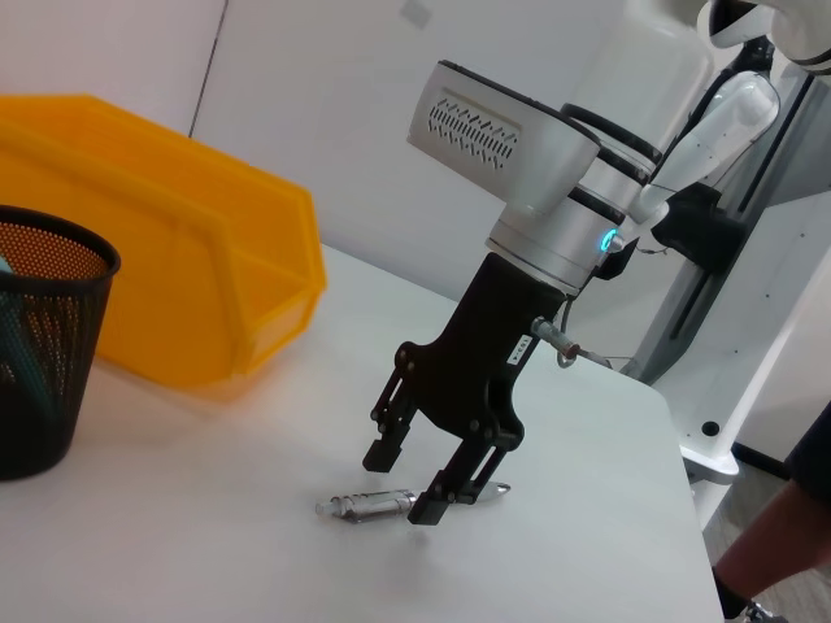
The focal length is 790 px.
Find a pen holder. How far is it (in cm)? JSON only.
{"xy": [39, 351], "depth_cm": 35.3}
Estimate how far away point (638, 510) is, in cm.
58.3
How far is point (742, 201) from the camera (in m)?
2.097
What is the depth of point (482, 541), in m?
0.469
